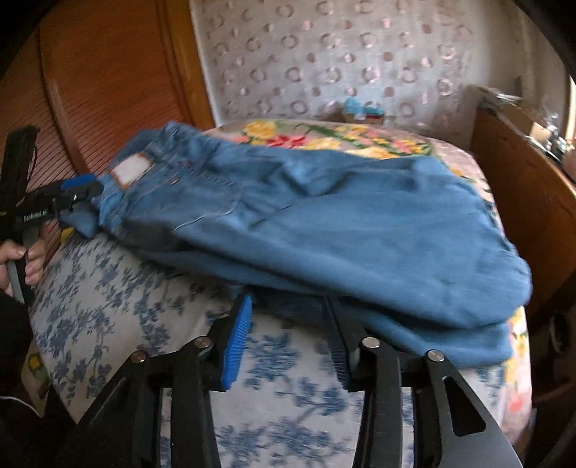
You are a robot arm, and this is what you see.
I want the one farther from the camera, the spot at (x=304, y=187) or the spot at (x=303, y=295).
1. the spot at (x=303, y=295)
2. the spot at (x=304, y=187)
Answer: 2
Which is farther from the spot the photo was taken from, the spot at (x=415, y=208) or the spot at (x=289, y=89)?
1. the spot at (x=289, y=89)
2. the spot at (x=415, y=208)
Answer: 1
depth from camera for the spot at (x=369, y=104)
1. 77cm
2. 142cm
3. 261cm
Answer: 2
